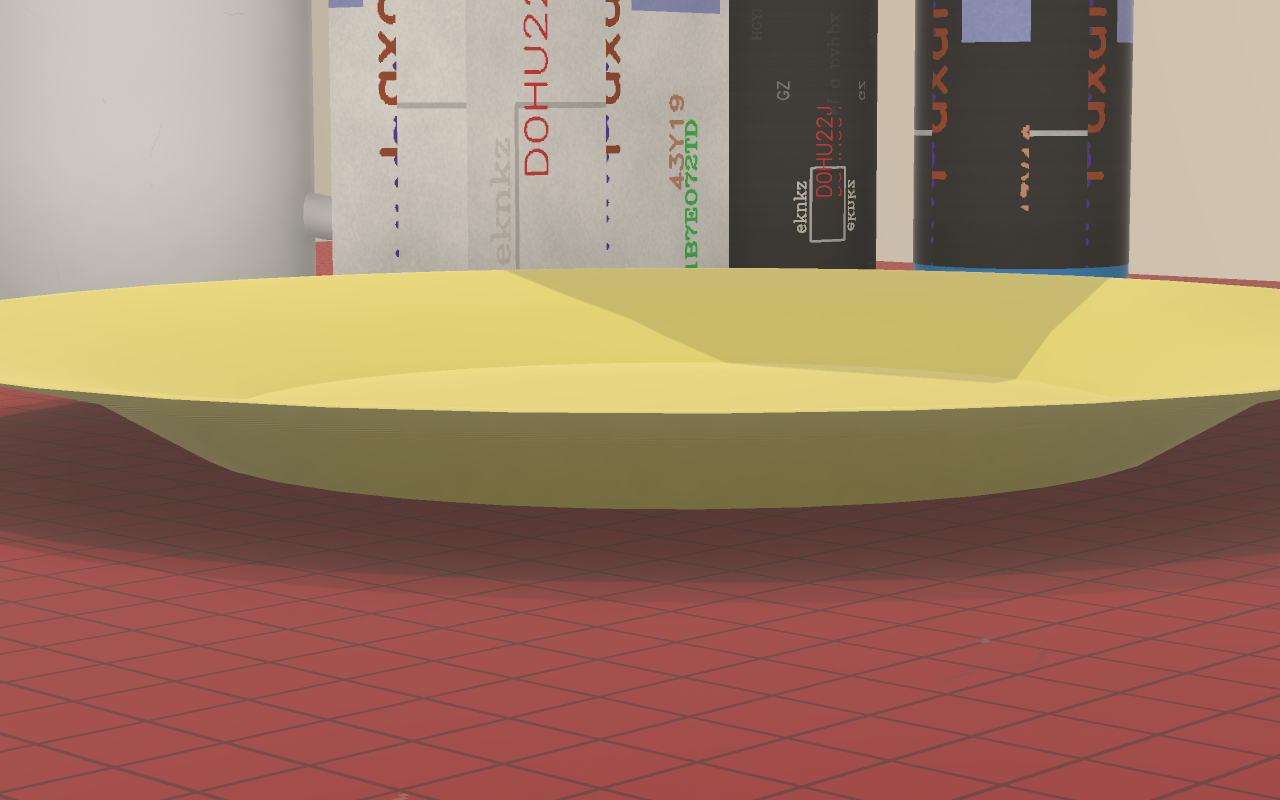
Q: Report the depth value at the plate @ <660, 366>.
A) 43.4cm
B) 22.1cm
C) 85.1cm
D) 11.3cm
A: A)
Q: What depth would a depth sensor at the camera report for pixel <241, 21>?
A) 26.1cm
B) 55.5cm
A: B)
Q: i need the depth for pixel <253, 529>
A) 29.5cm
B) 45.5cm
A: A)
Q: Estimate the distance from the camera to pixel <315, 61>.
A) 331.9cm
B) 799.4cm
C) 515.1cm
A: C)
Q: Depth to pixel <609, 55>, please.
A) 52.7cm
B) 19.3cm
C) 87.2cm
D) 31.9cm
A: A)
Q: which is nearer, pixel <1071, 212> or pixel <854, 645>
A) pixel <854, 645>
B) pixel <1071, 212>
A: A)
